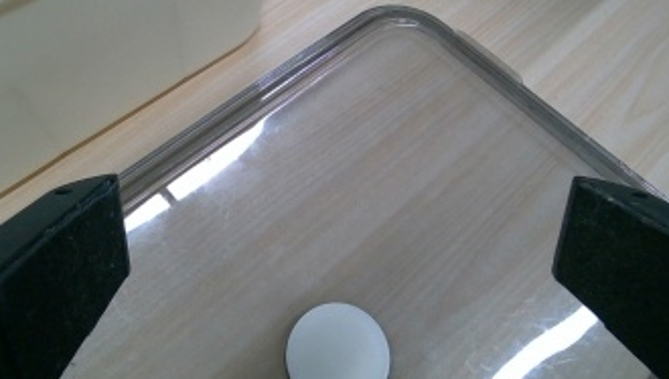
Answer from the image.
Prompt: Range to the white compartment box at (63, 78)? I need it in centimetres. Just the number.
Response: 13.5

Prompt: In terms of distance to the camera, which is greater: the point at (67, 59) or the point at (197, 282)?
Response: point at (197, 282)

Prompt: Camera-to-point at (341, 100) range? I need it in centimetres. Just the number.
Response: 19.8

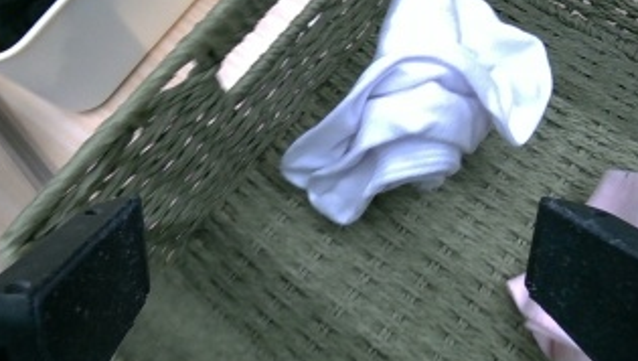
Prompt: Range to the point at (45, 232)? I need it in centimetres. Just the number.
Response: 13.4

Prompt: In terms of distance to the camera, which is greater: the point at (156, 21) or the point at (381, 355)?
Response: point at (156, 21)

Prompt: Camera-to-point at (128, 359) range? I need it in centimetres. Just the number.
Response: 12.0

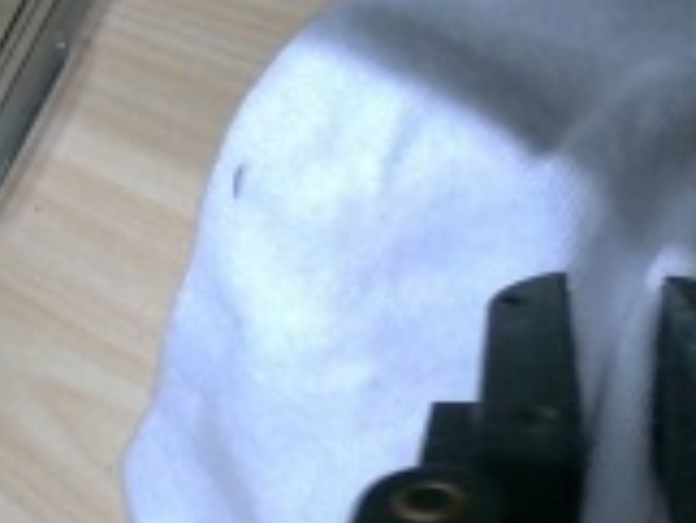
Prompt: Range to the white cloth at (572, 213)? I need it in centimetres. Just the number.
Response: 9.9

Prompt: In terms of distance to the camera, which is greater: the point at (382, 222) or the point at (10, 386)?
Response: point at (10, 386)

Prompt: Camera-to-point at (291, 162) range? I need it in centimetres. Just the number.
Response: 13.0

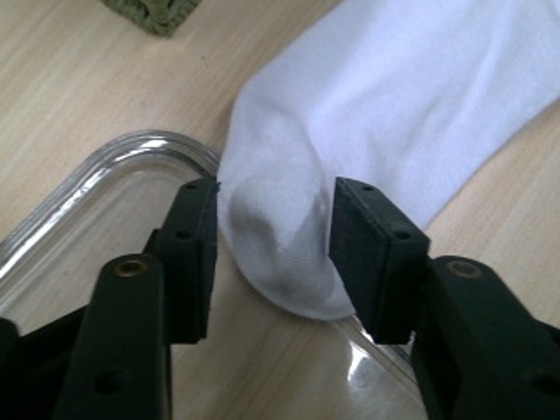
Prompt: Range to the sock at (406, 97)? I need it in centimetres. Just the number.
Response: 13.6

Prompt: In terms of distance to the camera, which is greater: the point at (137, 214) or the point at (268, 198)?
Response: point at (137, 214)

Prompt: Camera-to-point at (21, 293) range? I need it in centimetres. Just the number.
Response: 11.9

